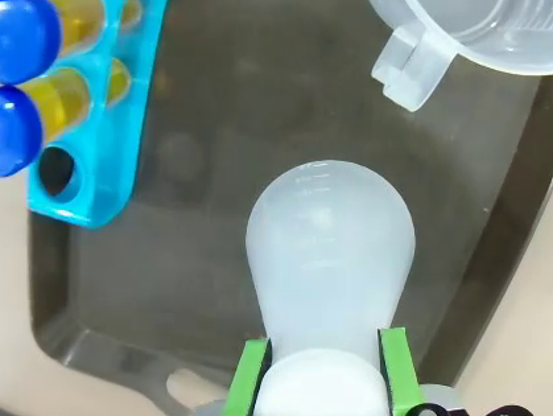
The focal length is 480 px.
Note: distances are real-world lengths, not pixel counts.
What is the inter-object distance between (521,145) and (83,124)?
0.233 meters

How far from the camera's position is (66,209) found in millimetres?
230

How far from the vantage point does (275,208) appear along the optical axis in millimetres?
207

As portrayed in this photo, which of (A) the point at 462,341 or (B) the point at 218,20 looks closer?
(B) the point at 218,20

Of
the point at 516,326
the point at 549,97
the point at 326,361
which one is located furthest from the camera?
the point at 516,326

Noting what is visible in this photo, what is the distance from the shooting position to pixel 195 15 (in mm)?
243

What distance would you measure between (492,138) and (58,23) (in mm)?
225

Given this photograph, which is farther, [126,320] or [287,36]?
[126,320]

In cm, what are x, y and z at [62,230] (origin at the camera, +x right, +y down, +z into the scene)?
(-13.9, 1.3, 29.1)

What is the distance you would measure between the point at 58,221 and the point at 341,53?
0.650ft

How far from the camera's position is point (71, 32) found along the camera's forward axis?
168mm

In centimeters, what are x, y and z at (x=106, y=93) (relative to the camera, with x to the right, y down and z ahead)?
(-7.8, -5.4, 20.8)

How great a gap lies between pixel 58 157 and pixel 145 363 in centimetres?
16.8

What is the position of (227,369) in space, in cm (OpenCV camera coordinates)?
(-3.5, 11.4, 32.7)

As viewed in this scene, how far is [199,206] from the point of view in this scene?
0.283 metres

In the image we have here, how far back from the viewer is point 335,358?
0.117 meters

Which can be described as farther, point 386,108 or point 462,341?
point 462,341

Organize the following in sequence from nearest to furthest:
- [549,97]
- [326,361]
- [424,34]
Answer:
[326,361]
[424,34]
[549,97]

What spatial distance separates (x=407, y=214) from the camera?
0.732 ft

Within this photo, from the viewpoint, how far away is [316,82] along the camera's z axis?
0.251 metres

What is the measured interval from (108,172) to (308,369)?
16.7 centimetres

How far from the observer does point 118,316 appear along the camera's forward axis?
0.320 metres

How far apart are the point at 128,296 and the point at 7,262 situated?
0.337 feet
